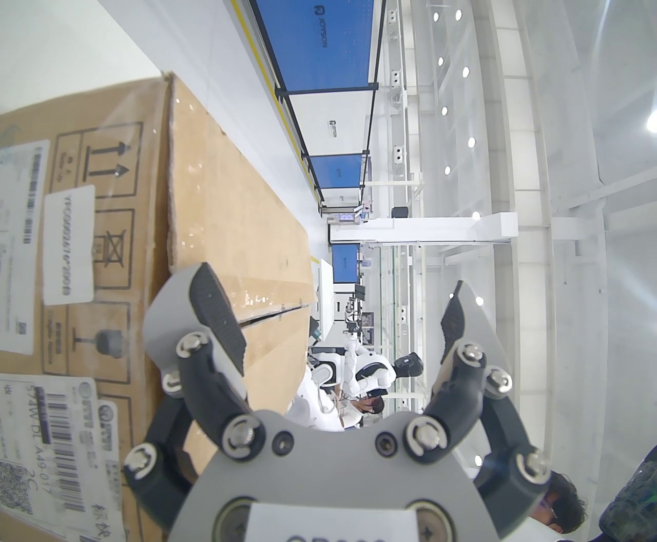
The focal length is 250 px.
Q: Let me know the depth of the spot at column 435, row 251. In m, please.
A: Somewhere near 6.114 metres.
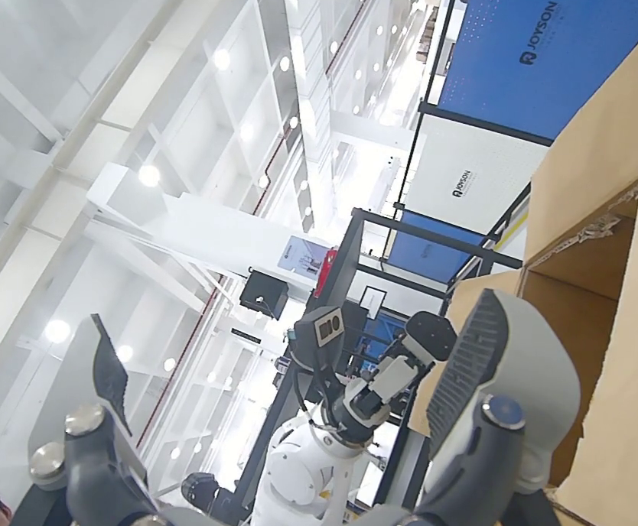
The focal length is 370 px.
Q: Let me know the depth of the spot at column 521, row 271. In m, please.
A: Somewhere near 0.449 metres.
